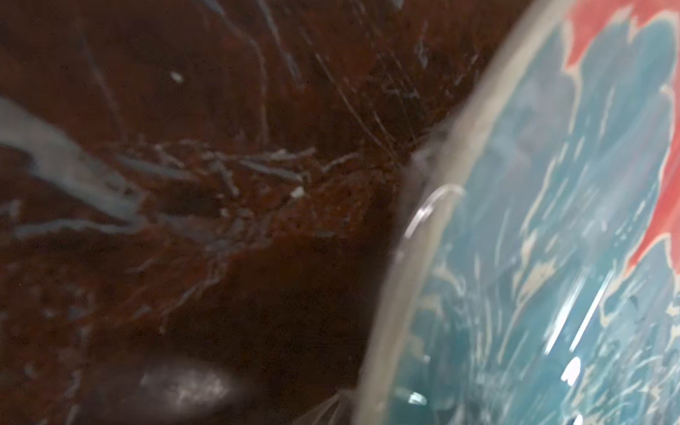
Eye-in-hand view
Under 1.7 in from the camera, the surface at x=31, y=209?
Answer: No
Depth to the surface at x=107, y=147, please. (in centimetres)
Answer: It's about 7.7 cm away.
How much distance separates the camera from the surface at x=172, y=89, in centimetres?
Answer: Roughly 7.9 cm from the viewpoint.
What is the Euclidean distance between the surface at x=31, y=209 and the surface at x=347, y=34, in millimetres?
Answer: The distance is about 61 mm.
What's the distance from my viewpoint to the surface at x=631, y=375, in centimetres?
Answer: The depth is 10.8 cm.
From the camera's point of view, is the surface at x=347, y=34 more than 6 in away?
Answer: No
